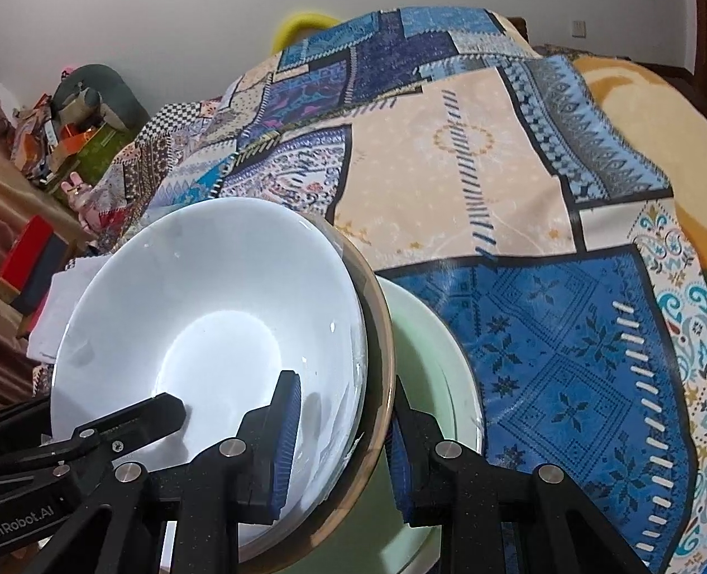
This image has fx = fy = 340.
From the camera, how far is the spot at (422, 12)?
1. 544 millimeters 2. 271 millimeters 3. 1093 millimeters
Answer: 1
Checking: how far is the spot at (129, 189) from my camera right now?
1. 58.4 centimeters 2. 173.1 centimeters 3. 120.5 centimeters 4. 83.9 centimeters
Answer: 4
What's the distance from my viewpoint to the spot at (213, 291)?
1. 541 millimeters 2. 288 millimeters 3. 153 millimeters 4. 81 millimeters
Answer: 3
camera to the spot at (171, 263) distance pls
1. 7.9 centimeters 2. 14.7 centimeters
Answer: 2
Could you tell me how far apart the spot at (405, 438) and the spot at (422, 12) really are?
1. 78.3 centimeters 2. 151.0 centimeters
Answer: 1
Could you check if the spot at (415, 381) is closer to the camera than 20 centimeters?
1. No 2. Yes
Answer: 2
